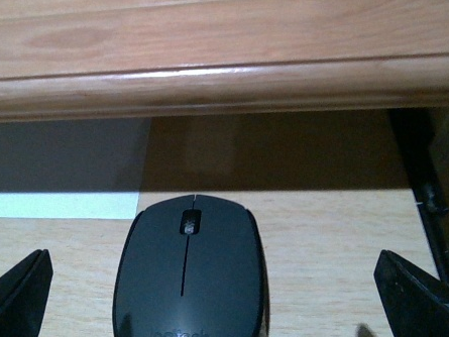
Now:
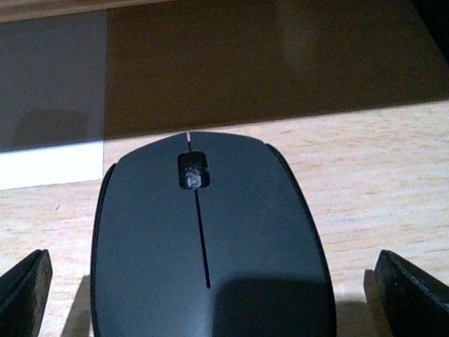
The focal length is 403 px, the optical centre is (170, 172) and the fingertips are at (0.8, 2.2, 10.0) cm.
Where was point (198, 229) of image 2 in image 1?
[183, 260]
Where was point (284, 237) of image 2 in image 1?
[236, 273]
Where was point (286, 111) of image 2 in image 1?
[271, 185]
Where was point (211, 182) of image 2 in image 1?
[200, 231]
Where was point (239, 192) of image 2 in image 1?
[217, 240]
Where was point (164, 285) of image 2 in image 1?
[157, 291]
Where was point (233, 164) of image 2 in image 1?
[218, 221]
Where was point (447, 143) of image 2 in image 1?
[386, 222]
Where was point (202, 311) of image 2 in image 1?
[176, 309]
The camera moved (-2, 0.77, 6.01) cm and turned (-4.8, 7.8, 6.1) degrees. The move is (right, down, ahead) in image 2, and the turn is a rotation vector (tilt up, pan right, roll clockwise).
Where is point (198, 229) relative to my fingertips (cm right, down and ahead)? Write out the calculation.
Same point in image 1: (183, 260)
Lens distortion: small
Corrected for the turn = (183, 260) rotated by (4.8, -7.8, -6.1) degrees = (136, 226)
Shift in x = 136 - 198 = -62 px
Pixels from centre = 136 - 170 = -34 px
Depth = (focal length · move right - pixels from centre · move ahead) / shift = (403 · (-2) - (-34) · 6.01) / (-62) = (-806 - (-204.34)) / (-62) = -601.66 / (-62) = 9.7 cm
Right of the camera = (x - centre x) · depth / focal length = (198 - 170) · 9.7 / 403 = 0.7 cm
Down from the camera = (y - centre y) · depth / focal length = (229 - 172) · 9.7 / 403 = 1.4 cm
From the fingertips = (right, down, depth) - fingertips = (0.7, 1.4, 9.7) - (0.8, 2.2, 10.0) = (-0.1, -0.8, -0.3) cm
Between the fingers? yes
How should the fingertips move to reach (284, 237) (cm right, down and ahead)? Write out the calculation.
Same point in image 1: (236, 273)
Lens distortion: small
Corrected for the turn = (236, 273) rotated by (4.8, -7.8, -6.1) degrees = (188, 232)
Shift in x = 188 - 284 = -96 px
Pixels from centre = 188 - 170 = 18 px
Depth = (focal length · move right - pixels from centre · move ahead) / shift = (403 · (-2) - 18 · 6.01) / (-96) = (-806 - 108.18) / (-96) = -914.18 / (-96) = 9.5 cm
Right of the camera = (x - centre x) · depth / focal length = (284 - 170) · 9.5 / 403 = 2.7 cm
Down from the camera = (y - centre y) · depth / focal length = (237 - 172) · 9.5 / 403 = 1.5 cm
From the fingertips = (right, down, depth) - fingertips = (2.7, 1.5, 9.5) - (0.8, 2.2, 10.0) = (1.9, -0.7, -0.5) cm
Between the fingers? yes
